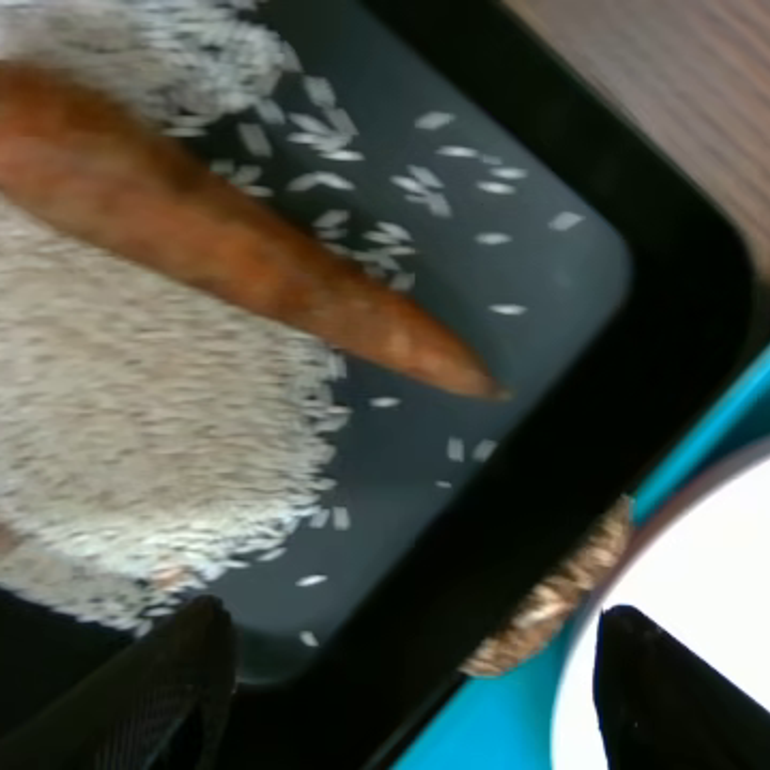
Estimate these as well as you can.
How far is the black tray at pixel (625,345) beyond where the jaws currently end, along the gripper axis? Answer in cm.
Approx. 9.5 centimeters.
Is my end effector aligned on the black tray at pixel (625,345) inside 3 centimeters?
no
